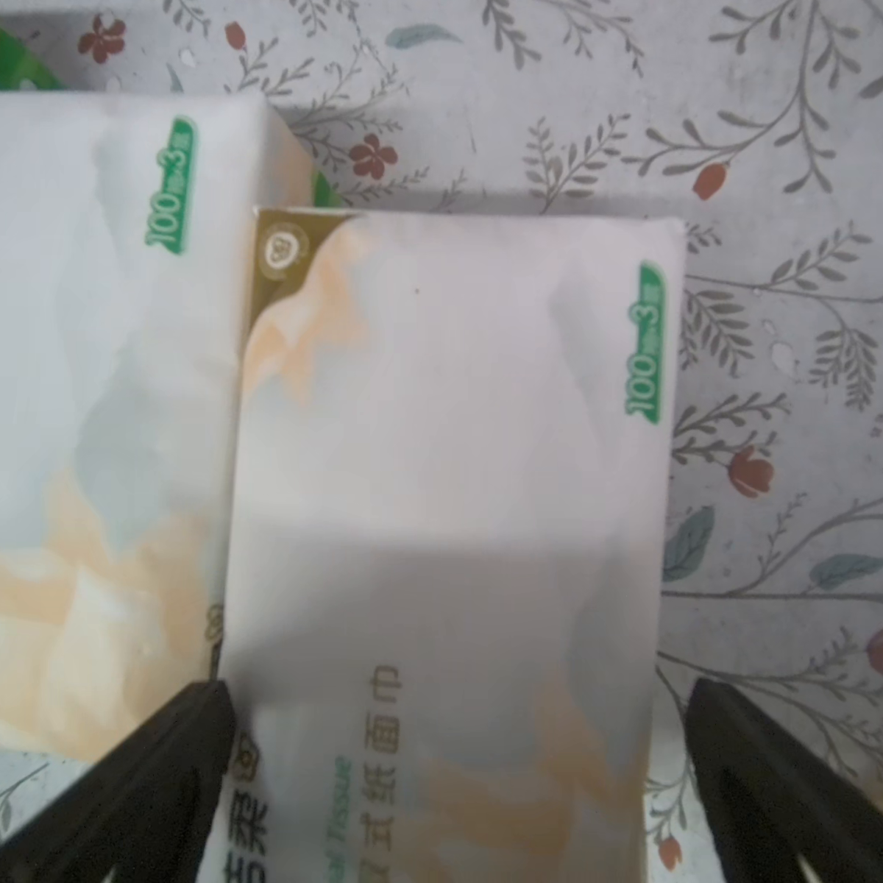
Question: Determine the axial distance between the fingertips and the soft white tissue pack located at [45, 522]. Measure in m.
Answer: 0.016 m.

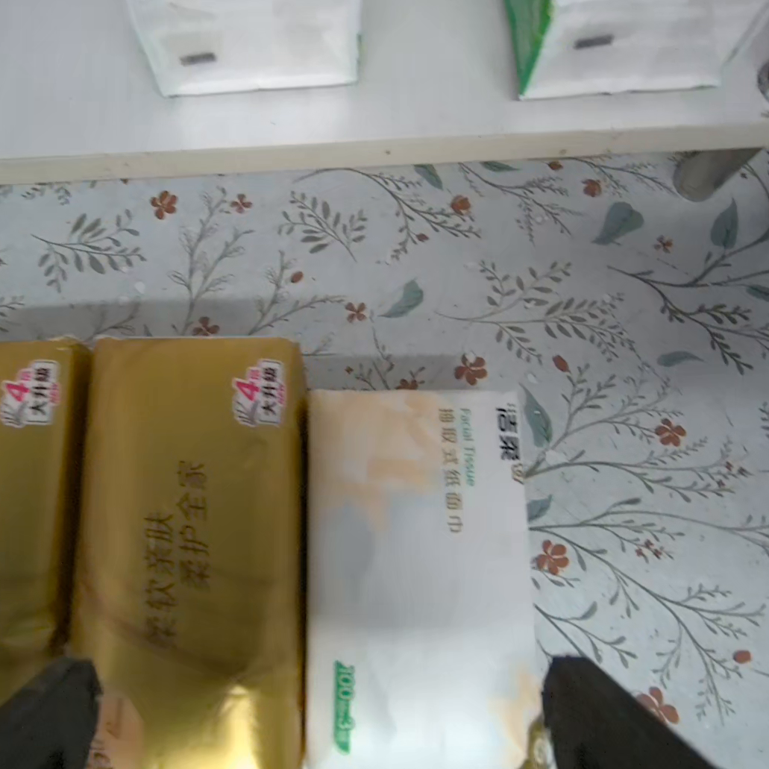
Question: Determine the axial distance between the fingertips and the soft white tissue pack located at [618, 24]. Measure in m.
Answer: 0.167 m.

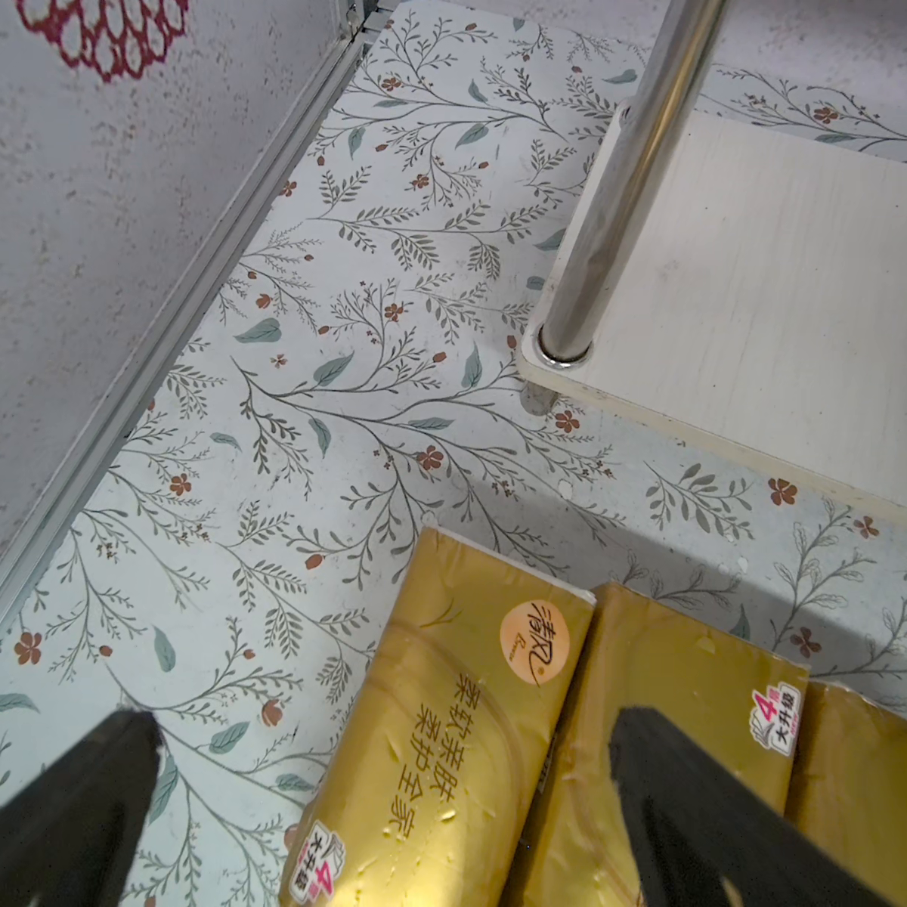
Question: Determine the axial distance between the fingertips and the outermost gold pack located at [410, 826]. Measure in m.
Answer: 0.049 m.

